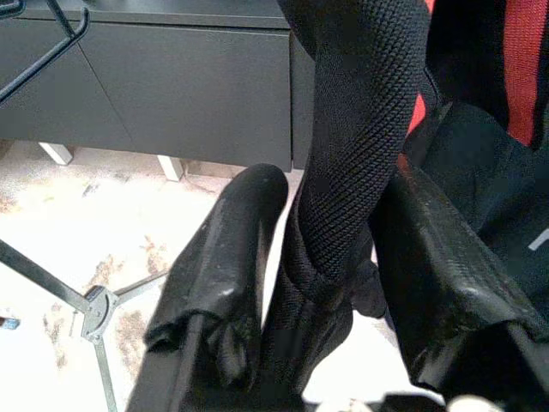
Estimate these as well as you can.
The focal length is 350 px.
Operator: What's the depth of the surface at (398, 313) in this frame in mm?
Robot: 72
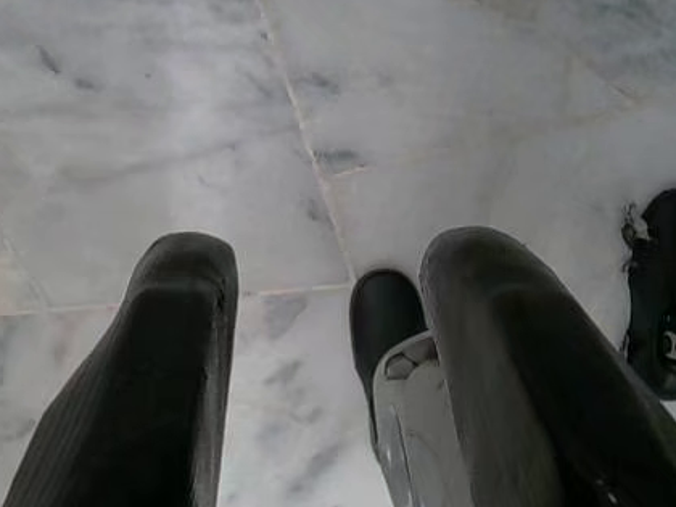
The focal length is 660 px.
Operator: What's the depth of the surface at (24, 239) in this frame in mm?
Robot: 627
